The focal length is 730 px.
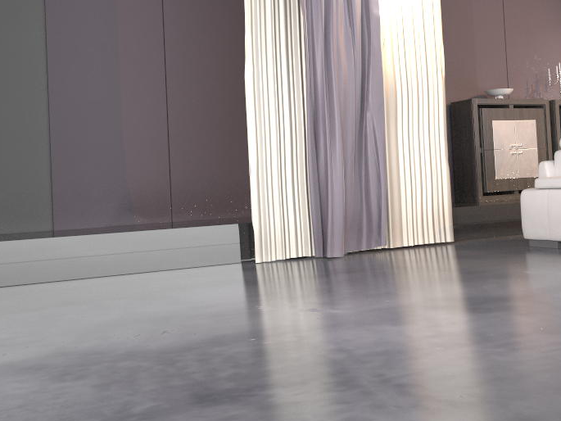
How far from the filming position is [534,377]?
206 centimetres

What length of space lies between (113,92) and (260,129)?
4.87 ft

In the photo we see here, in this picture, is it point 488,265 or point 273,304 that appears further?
point 488,265

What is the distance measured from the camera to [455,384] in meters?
2.03

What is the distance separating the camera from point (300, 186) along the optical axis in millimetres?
5663

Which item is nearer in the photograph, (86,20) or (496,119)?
(86,20)

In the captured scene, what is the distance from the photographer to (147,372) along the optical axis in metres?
2.36

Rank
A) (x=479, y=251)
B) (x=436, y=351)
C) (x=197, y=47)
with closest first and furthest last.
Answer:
(x=436, y=351), (x=479, y=251), (x=197, y=47)

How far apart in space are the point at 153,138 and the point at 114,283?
1.95 metres

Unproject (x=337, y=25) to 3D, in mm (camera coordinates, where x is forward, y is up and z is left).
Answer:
(5588, 1445, -442)

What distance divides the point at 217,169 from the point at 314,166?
4.37 ft

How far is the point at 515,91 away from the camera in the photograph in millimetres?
8143

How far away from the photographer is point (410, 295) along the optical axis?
11.8 ft

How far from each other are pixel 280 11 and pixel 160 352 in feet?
11.8

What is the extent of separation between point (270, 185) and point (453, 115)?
2989mm

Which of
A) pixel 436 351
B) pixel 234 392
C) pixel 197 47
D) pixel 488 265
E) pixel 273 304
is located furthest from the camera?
pixel 197 47

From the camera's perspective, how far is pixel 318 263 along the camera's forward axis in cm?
528

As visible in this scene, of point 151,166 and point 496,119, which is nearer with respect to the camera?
point 151,166

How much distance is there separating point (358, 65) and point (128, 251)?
2283mm

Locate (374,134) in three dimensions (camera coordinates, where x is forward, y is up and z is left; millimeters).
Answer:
(5782, 608, -757)

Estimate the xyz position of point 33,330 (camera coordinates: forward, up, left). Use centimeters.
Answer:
(321, -52, 106)

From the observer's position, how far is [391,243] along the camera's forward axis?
6003 mm

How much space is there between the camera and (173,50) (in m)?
6.38
